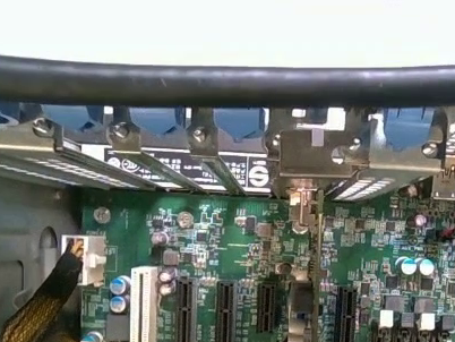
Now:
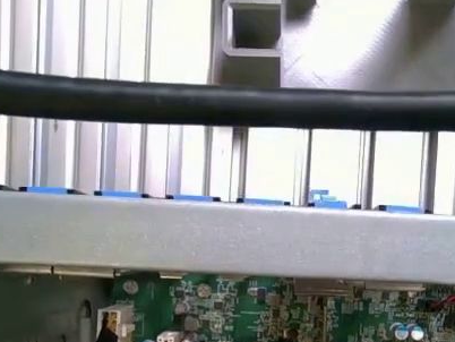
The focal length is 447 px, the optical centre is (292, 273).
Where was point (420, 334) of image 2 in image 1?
[429, 268]
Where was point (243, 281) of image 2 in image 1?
[230, 209]
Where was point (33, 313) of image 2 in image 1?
out of view
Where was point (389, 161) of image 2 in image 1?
hidden
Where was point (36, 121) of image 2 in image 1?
out of view
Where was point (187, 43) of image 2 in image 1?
out of view
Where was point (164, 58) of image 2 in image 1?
out of view
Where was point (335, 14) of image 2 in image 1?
out of view
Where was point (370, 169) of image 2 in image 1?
hidden
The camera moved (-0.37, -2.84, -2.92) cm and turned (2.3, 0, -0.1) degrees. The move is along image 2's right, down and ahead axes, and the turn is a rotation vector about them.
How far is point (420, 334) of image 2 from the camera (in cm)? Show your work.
In image 1: (429, 268)
Lens distortion: small
Without the rotation = (429, 268) rotated by (-2.3, 0, 0.1) degrees = (429, 286)
Shift in y = 286 − 334 = -48 px
Pixels from centre = 286 − 273 = 13 px
Depth = (focal length × move down − pixels from centre × move ahead) / shift = (447 × (-2.84) − 13 × (-2.92)) / (-48) = (-1269.48 − (-37.96)) / (-48) = -1231.52 / (-48) = 25.7 cm
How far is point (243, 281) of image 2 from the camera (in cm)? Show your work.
In image 1: (230, 209)
Lens distortion: small
Without the rotation = (230, 209) rotated by (-2.3, 0, 0.1) degrees = (230, 227)
Shift in y = 227 − 281 = -54 px
Pixels from centre = 227 − 273 = -46 px
Depth = (focal length × move down − pixels from centre × move ahead) / shift = (447 × (-2.84) − (-46) × (-2.92)) / (-54) = (-1269.48 − 134.32) / (-54) = -1403.8 / (-54) = 26.0 cm
